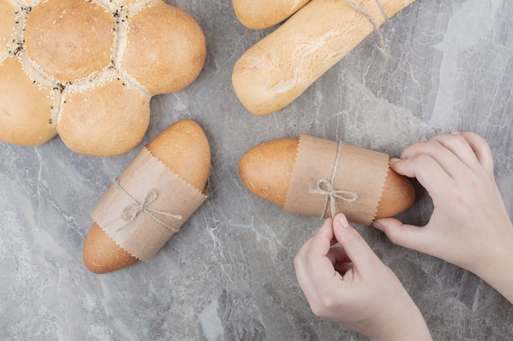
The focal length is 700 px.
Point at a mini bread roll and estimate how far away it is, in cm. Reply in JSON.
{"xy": [279, 172], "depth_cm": 63.3}
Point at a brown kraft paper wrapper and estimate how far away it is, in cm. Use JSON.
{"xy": [156, 203], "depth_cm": 64.2}
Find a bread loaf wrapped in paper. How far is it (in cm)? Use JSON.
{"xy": [325, 179], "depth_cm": 63.0}
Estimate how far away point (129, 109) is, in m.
0.64
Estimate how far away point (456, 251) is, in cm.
63.6
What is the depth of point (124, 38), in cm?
62.6
